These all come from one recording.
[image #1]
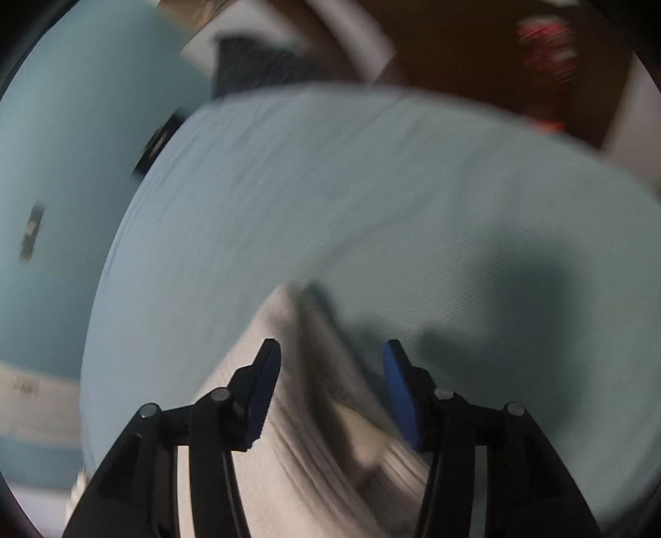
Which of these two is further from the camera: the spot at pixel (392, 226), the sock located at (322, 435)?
spot at pixel (392, 226)

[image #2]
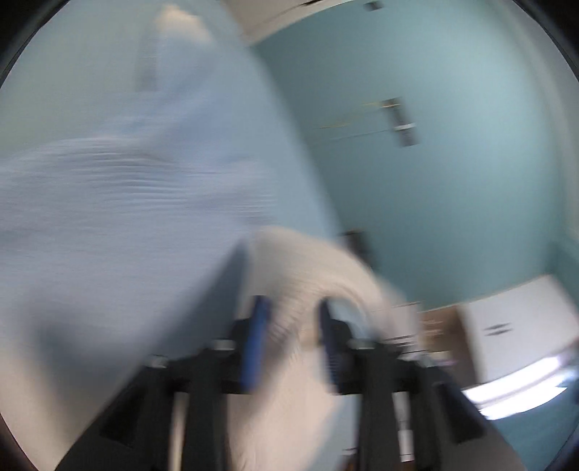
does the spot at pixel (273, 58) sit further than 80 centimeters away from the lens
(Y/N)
Y.

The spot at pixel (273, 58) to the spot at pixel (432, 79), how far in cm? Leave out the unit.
119.5

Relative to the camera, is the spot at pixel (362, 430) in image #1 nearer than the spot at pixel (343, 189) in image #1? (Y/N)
Y.

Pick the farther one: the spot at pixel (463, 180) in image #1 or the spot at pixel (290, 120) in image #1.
spot at pixel (290, 120) in image #1

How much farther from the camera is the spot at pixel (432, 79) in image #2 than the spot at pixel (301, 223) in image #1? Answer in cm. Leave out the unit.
77.0

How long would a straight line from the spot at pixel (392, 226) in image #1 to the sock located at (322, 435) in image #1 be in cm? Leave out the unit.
13.9

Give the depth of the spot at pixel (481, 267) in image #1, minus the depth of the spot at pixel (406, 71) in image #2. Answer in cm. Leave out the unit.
-88.7

